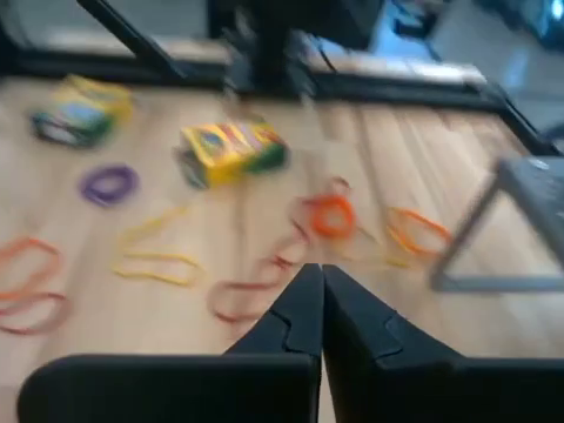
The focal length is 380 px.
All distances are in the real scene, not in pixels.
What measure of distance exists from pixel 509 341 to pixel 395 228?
0.14 m

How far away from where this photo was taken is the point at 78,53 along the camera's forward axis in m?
0.56

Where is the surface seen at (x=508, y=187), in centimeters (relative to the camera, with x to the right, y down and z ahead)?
(14.3, -1.5, 23.6)

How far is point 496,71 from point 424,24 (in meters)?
3.20

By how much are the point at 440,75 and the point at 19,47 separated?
2.101 feet

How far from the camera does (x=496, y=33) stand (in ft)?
11.80

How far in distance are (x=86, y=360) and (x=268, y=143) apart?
396 millimetres

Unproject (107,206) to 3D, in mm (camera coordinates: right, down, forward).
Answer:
(-168, -5, 368)

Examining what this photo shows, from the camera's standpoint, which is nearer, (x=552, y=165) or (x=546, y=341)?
(x=552, y=165)

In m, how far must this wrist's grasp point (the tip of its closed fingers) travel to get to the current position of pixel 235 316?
0.20

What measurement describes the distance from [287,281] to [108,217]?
0.585ft

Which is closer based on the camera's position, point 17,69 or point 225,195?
point 225,195

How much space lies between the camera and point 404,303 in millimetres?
320

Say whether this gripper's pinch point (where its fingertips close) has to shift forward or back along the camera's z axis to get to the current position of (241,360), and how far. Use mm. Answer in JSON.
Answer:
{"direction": "back", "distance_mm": 74}

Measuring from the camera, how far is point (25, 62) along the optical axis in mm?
527

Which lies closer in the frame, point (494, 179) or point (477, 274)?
point (494, 179)

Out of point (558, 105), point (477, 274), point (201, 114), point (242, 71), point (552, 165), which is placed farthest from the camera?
point (558, 105)

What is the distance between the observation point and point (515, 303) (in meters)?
0.33

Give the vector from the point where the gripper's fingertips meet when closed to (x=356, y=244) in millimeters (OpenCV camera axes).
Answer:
(59, 13, 254)

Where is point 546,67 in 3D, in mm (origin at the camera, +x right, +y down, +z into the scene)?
(2211, -1200, 3103)

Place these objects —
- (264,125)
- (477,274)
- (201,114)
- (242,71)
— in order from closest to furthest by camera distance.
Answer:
1. (477,274)
2. (264,125)
3. (201,114)
4. (242,71)

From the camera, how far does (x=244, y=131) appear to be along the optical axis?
1.434 ft

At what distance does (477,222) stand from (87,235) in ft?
1.06

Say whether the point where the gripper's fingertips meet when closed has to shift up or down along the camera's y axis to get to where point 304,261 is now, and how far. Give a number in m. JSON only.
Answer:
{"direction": "down", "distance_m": 0.026}

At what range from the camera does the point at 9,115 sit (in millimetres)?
462

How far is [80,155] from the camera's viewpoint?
1.377ft

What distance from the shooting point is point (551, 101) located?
2.63 meters
